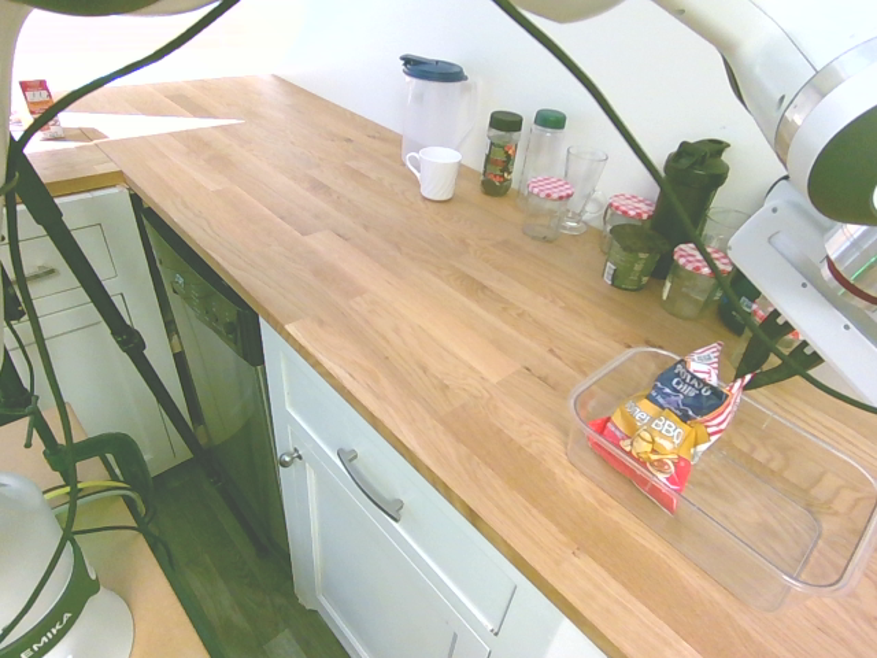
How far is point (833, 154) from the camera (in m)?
0.28
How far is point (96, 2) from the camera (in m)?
0.15
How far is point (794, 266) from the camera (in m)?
0.43
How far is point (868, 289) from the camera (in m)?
0.37
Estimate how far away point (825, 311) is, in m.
0.42
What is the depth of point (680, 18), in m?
0.33
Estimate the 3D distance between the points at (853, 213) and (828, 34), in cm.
10.4
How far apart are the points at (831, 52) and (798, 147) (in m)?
0.05
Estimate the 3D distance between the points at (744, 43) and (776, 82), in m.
0.04
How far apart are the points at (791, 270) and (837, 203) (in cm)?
16.1
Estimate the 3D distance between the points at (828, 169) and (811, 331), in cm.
19.4
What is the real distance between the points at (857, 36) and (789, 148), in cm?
6.2
